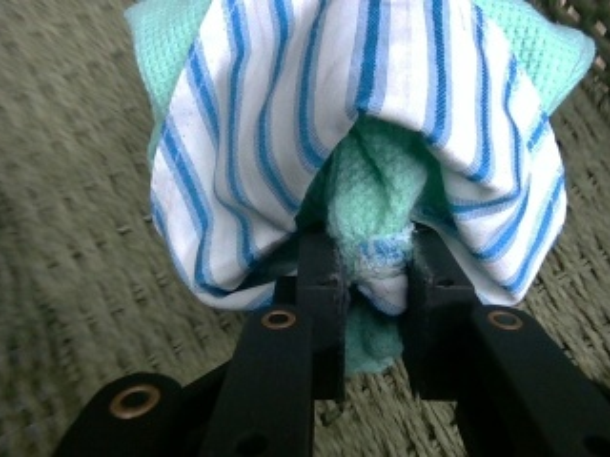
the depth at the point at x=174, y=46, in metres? Roughly 0.092 metres from the viewpoint.
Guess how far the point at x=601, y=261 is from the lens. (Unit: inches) Roughly 6.6 inches from the viewpoint.
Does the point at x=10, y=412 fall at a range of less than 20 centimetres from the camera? yes
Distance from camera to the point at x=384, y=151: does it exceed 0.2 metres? no
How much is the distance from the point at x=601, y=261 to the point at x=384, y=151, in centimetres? I get 14.3 centimetres.
